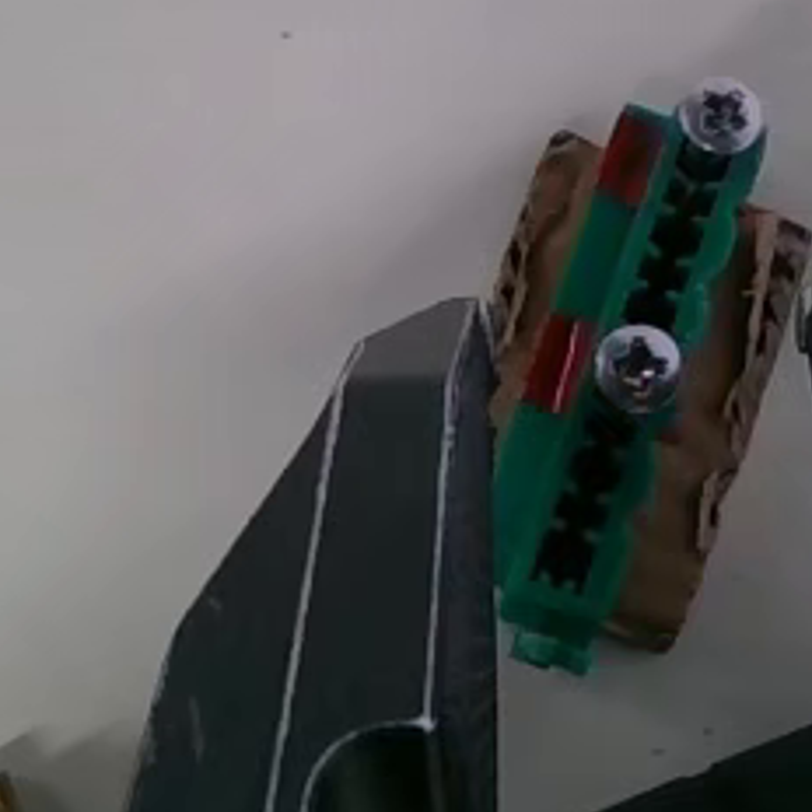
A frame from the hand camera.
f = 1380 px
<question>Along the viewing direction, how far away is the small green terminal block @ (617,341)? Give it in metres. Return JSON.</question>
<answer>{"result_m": 0.113}</answer>
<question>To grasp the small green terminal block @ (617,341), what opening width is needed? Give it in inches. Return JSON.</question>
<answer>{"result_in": 0.5}</answer>
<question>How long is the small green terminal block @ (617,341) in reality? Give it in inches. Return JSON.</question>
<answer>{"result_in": 2.0}</answer>
